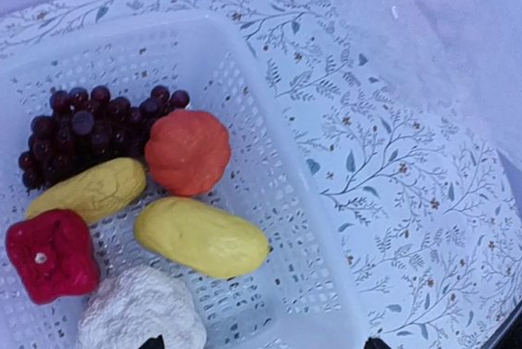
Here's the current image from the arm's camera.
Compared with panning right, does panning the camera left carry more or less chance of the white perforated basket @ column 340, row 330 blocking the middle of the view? Less
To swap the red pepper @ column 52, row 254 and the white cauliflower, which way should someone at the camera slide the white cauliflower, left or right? Left
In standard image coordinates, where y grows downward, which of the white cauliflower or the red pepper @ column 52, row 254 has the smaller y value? The red pepper
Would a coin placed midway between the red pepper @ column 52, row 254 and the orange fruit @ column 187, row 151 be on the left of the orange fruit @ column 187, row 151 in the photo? Yes
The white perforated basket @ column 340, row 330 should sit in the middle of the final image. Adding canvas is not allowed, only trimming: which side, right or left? Left
